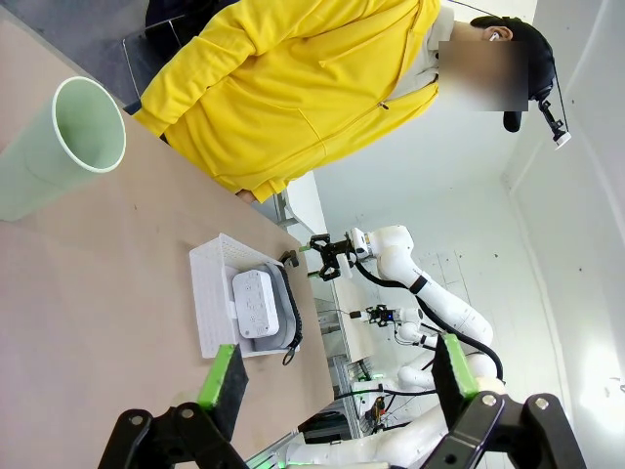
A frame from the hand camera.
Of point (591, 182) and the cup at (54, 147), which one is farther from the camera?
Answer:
Point (591, 182).
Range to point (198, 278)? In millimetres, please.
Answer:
About 590 millimetres.
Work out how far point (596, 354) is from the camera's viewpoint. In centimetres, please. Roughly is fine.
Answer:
About 223 centimetres.
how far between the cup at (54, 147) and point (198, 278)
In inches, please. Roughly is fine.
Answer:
About 16 inches.
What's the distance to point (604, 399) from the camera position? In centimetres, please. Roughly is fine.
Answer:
About 206 centimetres.
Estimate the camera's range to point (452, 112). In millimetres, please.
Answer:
About 2730 millimetres.
